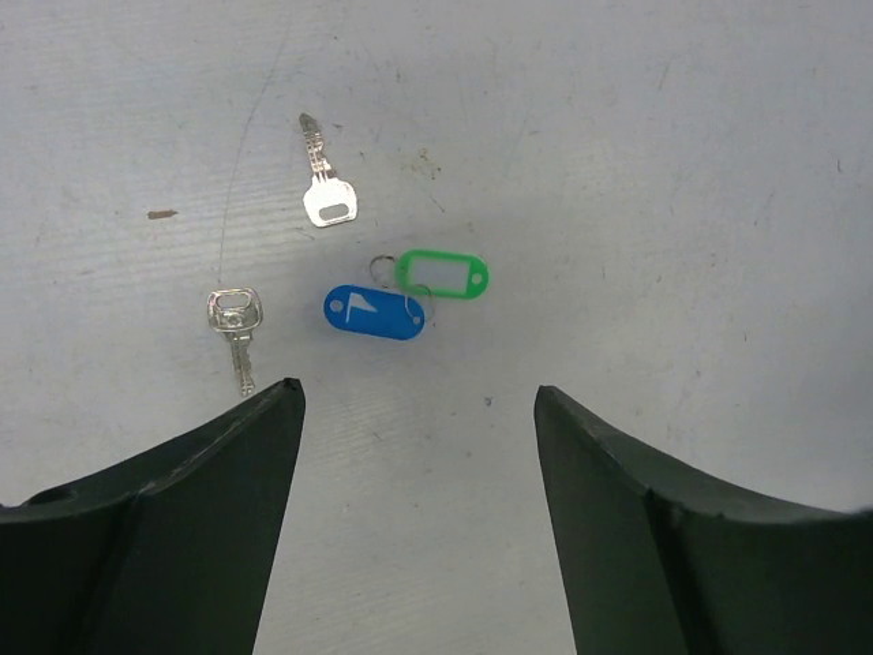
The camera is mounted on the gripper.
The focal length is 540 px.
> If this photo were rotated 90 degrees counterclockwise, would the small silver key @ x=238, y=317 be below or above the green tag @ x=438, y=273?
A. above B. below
B
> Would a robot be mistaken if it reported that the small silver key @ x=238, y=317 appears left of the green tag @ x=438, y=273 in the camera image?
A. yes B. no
B
